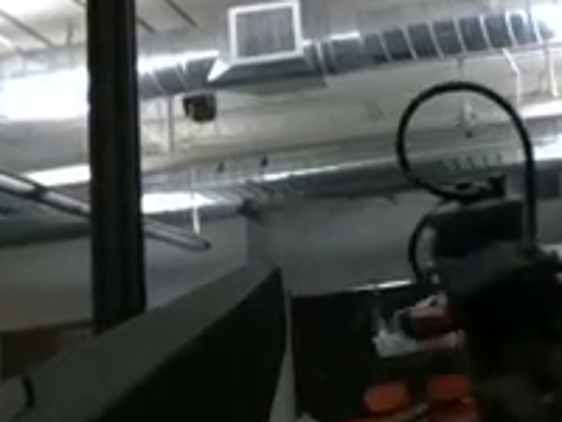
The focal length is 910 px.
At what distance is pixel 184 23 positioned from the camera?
415.0 centimetres

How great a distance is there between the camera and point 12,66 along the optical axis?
412.5cm

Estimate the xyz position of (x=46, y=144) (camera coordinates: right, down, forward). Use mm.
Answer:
(-1098, -333, 4796)

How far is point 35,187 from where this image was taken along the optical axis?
4.701 meters

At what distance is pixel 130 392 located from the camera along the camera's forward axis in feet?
0.259

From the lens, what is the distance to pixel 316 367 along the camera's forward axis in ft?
16.970

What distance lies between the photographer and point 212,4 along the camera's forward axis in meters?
3.984

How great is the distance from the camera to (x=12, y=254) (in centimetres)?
586.3

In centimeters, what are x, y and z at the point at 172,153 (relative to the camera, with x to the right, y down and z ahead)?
(-53.8, -31.2, 505.4)

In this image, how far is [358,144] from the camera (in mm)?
4958

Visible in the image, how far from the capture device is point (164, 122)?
4.837 meters
